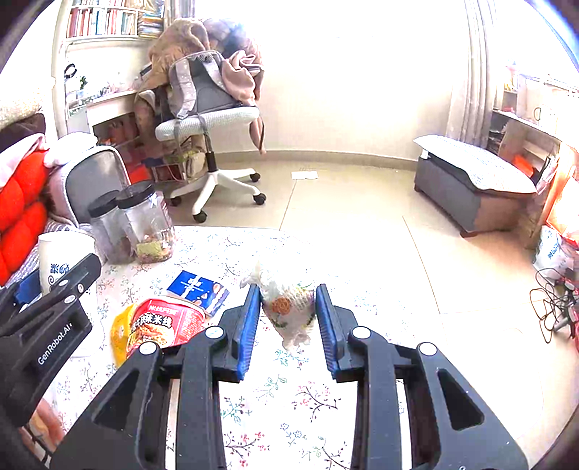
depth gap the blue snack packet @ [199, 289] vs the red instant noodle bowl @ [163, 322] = 113 millimetres.
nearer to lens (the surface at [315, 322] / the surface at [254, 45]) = The surface at [315, 322].
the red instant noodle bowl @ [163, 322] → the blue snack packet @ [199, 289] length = 114 millimetres.
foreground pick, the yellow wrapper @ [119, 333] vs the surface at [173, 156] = The yellow wrapper @ [119, 333].
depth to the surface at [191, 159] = 1503 millimetres.
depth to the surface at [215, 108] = 837 millimetres.
